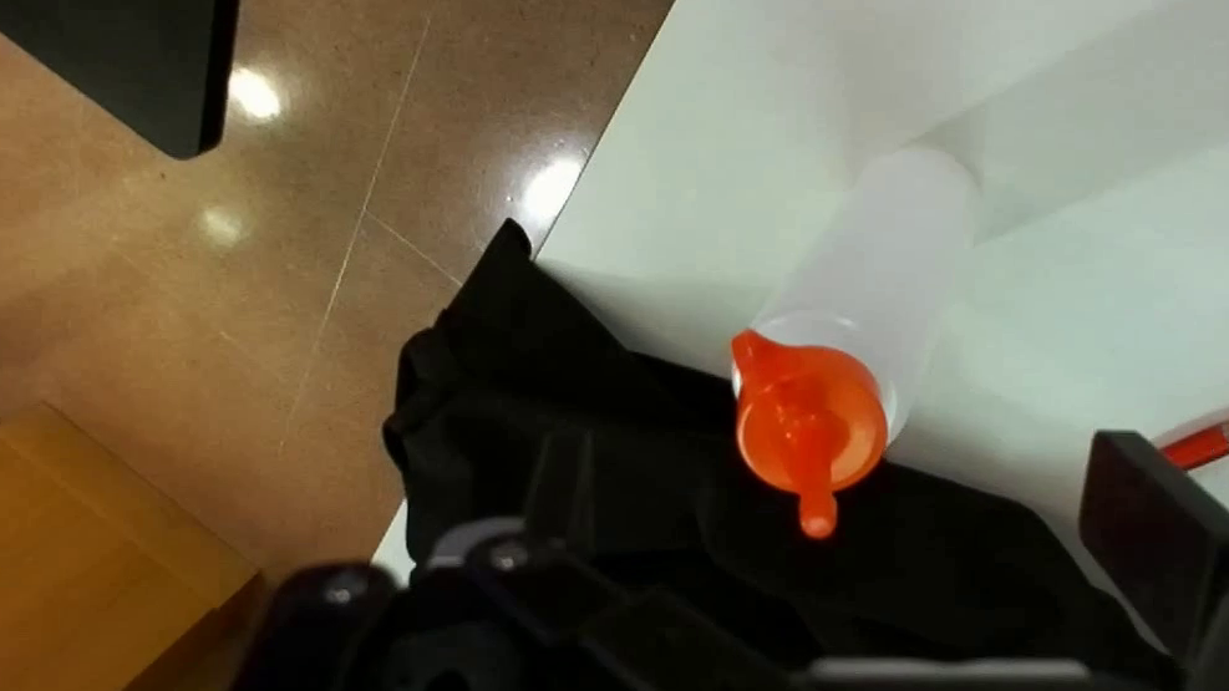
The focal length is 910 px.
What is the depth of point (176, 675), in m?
2.288
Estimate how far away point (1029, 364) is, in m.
0.407
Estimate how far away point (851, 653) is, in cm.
45.8
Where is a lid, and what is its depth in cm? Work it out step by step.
Position in the image: (816, 408)
Edge pixels: (736, 436), (885, 430)
Apparent size = sqrt((885 - 736)^2 + (436 - 430)^2) = 149 px
Physical size: about 4.2 cm
Distance = focal length * physical size / apparent size = 910 * 4.2 / 149 = 25.7 cm
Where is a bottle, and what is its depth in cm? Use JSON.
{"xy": [898, 254], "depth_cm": 30.5}
